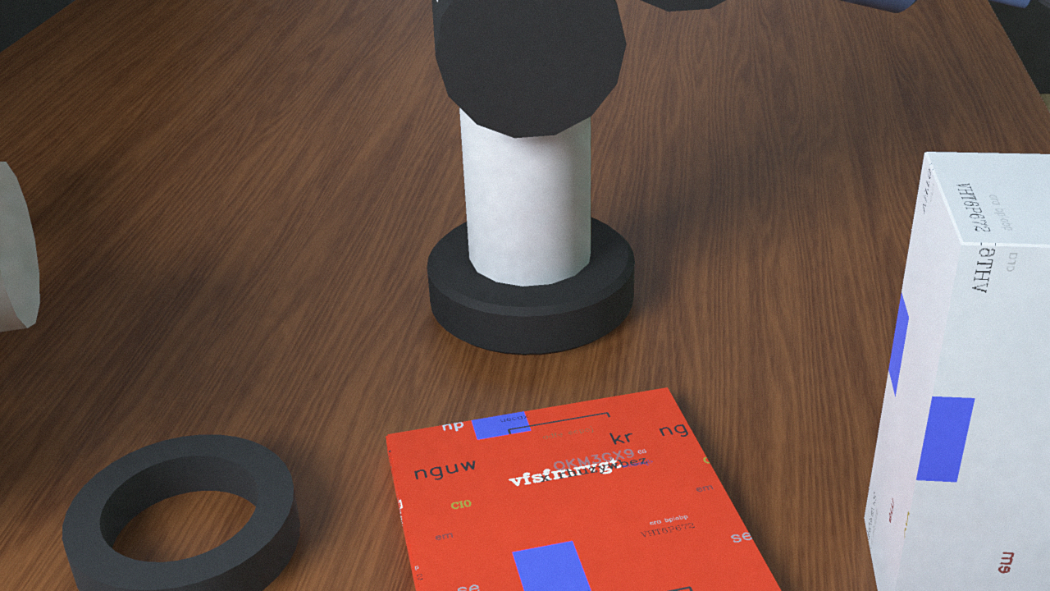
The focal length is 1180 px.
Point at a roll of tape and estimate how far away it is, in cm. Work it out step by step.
Pixel: (171, 478)
Opposite edges: (66, 512), (298, 512)
Span in pixels = 298 - 66 = 232 px
Actual span ≈ 11.3 cm
Distance = focal length × actual span / span in pixels = 1180 × 11.3 / 232 = 57.5 cm
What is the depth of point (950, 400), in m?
0.46
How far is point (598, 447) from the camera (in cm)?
62.3
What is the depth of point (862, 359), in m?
0.70
